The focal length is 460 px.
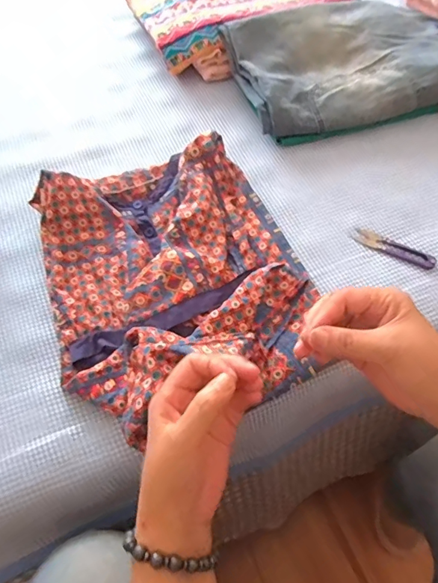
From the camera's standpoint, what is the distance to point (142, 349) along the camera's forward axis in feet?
1.395

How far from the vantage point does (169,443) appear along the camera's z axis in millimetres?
312

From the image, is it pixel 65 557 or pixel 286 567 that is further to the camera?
pixel 286 567

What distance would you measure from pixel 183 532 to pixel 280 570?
588mm

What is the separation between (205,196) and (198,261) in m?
0.092

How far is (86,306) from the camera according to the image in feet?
1.703

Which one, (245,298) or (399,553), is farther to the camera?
(399,553)

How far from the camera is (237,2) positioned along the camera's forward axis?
772 millimetres

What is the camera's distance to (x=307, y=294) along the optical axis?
525mm

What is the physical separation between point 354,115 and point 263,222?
0.223 meters

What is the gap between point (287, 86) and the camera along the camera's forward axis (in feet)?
2.185

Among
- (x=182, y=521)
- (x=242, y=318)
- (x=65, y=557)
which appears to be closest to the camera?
(x=182, y=521)

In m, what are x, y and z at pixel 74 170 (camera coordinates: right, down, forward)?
(-0.201, -0.168, 0.644)

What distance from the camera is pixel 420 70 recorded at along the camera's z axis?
66.5 cm

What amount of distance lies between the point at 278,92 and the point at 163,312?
1.204 ft

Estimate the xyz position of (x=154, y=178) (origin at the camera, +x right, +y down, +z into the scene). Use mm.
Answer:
(-87, -151, 624)

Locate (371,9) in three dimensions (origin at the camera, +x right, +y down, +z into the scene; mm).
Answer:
(242, -448, 737)

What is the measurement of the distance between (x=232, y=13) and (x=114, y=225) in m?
0.426

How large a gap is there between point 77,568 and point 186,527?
142 mm

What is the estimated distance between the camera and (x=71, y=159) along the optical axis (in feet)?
2.139

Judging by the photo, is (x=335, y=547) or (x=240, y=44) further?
(x=335, y=547)

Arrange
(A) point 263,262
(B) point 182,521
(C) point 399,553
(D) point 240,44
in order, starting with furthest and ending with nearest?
1. (C) point 399,553
2. (D) point 240,44
3. (A) point 263,262
4. (B) point 182,521

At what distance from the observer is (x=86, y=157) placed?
0.659 meters
